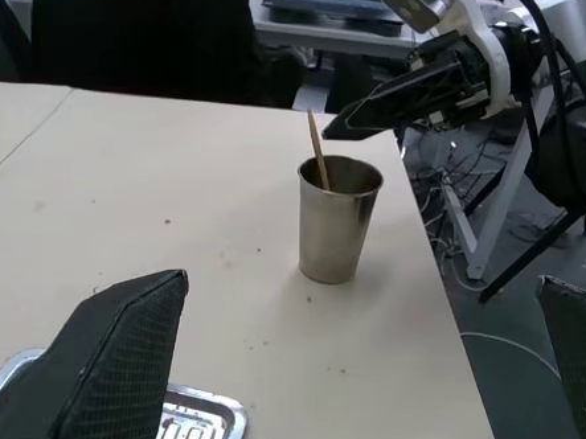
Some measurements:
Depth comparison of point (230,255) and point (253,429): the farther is point (230,255).
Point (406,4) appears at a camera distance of 33.5 cm.
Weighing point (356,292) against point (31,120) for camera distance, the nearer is point (356,292).
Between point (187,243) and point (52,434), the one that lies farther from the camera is point (187,243).
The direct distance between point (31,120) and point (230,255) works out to 35.7 cm.
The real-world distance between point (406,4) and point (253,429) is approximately 27.5 cm.
